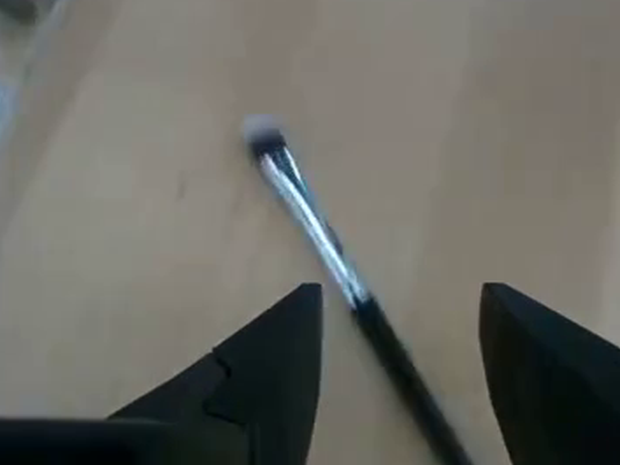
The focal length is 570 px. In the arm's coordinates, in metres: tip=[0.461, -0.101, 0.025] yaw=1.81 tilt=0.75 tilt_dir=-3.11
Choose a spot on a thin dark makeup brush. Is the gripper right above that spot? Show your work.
Thin dark makeup brush: pixel (315, 234)
Where the gripper would land: (355, 335)
Gap right in the picture ≈ -0.010 m
Gap up in the picture ≈ 0.025 m
Picture right, in the arm's axes = (cos(yaw), sin(yaw)) = (cos(1.81), sin(1.81)) = (-0.237, 0.972)
Picture up, in the arm's axes = (-sin(yaw), cos(yaw)) = (-0.972, -0.237)
Move = gap right × picture right + gap up × picture up = -0.010 × (-0.237, 0.972) + 0.025 × (-0.972, -0.237) = (-0.022, -0.016) m
Goal = tip + move = (0.461, -0.101) + (-0.022, -0.016) = (0.439, -0.117) m
Distance to move = √((-0.022)² + (-0.016)²) = 0.027 m
Lined up (within 0.02 m)? 0.027 ≥ 0.02, so no
